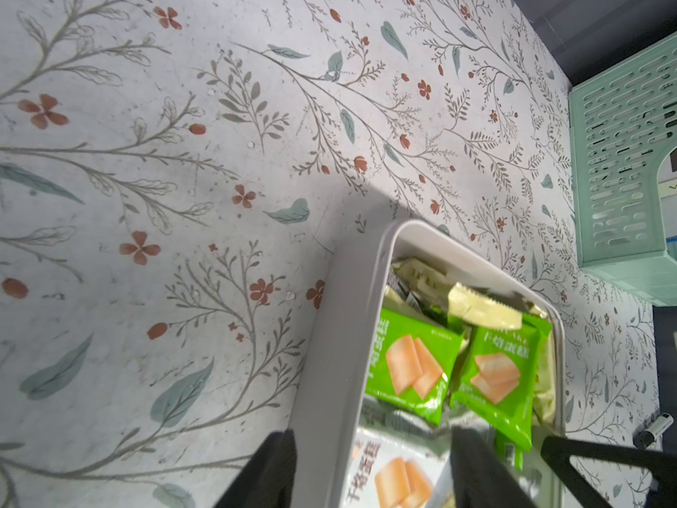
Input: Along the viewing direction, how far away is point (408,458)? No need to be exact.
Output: 6in.
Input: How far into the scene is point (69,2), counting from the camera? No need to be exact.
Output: 6in.
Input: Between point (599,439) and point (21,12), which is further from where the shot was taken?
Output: Point (599,439).
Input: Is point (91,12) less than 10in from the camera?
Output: Yes.
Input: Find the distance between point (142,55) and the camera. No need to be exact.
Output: 7in.
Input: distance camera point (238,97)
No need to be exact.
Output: 8in.
